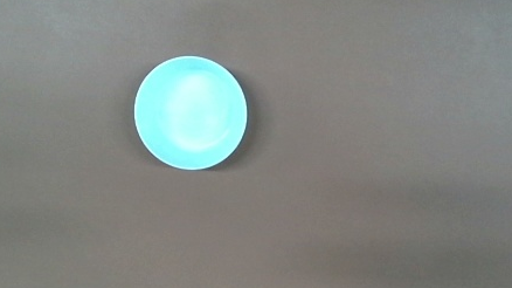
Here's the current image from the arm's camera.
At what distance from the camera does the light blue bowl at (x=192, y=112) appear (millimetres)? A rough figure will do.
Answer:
517 mm
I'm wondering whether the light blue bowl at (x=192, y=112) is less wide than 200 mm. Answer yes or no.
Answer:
yes
